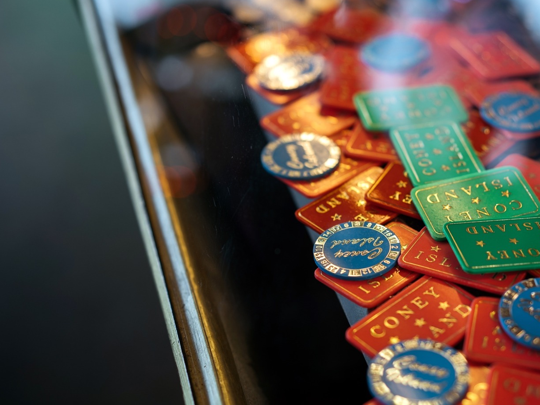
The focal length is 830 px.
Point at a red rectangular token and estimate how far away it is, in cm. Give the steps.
Location: (450, 266)
Opposite edges: (403, 250), (511, 286)
Span in pixels = √((511 − 403)² + (286 − 250)²) = 114 px
Real span ≈ 4.3 cm
Depth = focal length × real span / span in pixels = 830 × 4.3 / 114 = 31.3 cm
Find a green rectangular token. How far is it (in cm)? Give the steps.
Location: (475, 198)
Opposite edges: (417, 206), (534, 192)
Span in pixels = √((534 − 417)² + (206 − 192)²) = 118 px
Real span ≈ 4.8 cm
Depth = focal length × real span / span in pixels = 830 × 4.8 / 118 = 33.8 cm
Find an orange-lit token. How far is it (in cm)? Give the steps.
Location: (414, 317)
Opposite edges: (346, 337), (471, 298)
Span in pixels = √((471 − 346)² + (337 − 298)²) = 131 px
Real span ≈ 4.7 cm
Depth = focal length × real span / span in pixels = 830 × 4.7 / 131 = 29.8 cm
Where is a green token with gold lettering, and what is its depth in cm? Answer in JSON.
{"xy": [511, 245], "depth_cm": 31.6}
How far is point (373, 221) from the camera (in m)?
0.338
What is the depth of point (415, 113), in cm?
39.4
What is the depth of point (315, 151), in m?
0.374
